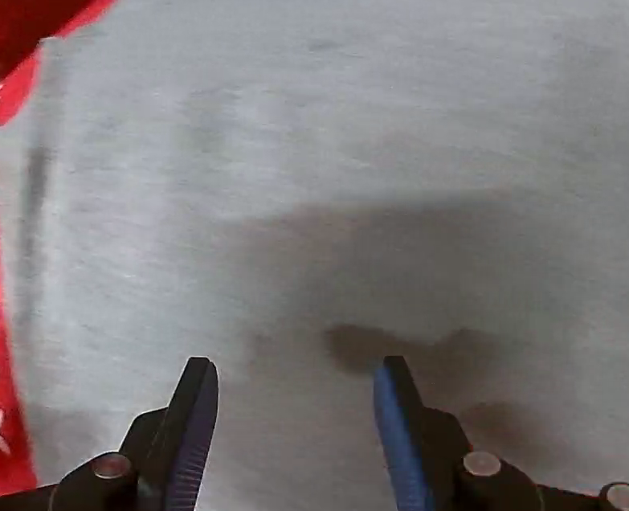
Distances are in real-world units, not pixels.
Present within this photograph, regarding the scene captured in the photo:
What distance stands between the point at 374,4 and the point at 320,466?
18.0 centimetres

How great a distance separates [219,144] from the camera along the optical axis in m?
0.205

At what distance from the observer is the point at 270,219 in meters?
0.193

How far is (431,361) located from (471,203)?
0.182 ft

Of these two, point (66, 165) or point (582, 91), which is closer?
point (582, 91)

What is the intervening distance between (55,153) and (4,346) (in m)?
0.131

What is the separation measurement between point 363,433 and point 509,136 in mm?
116

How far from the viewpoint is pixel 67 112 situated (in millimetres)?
246

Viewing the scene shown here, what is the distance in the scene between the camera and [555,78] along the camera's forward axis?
15.2cm

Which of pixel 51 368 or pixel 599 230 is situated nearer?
pixel 599 230

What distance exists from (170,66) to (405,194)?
0.428 feet

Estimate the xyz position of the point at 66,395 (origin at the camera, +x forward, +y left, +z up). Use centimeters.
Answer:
(21.8, 12.3, -7.1)

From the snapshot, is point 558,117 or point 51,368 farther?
point 51,368

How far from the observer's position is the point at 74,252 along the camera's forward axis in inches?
8.96

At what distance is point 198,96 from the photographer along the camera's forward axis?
0.210m

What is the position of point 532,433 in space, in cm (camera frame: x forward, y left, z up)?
(14.5, -7.2, -5.9)

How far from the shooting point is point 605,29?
0.475ft

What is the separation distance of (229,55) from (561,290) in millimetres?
166

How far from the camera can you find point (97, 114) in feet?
0.773

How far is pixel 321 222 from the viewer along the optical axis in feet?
0.605

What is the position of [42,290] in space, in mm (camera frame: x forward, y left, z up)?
(230, 141, -19)
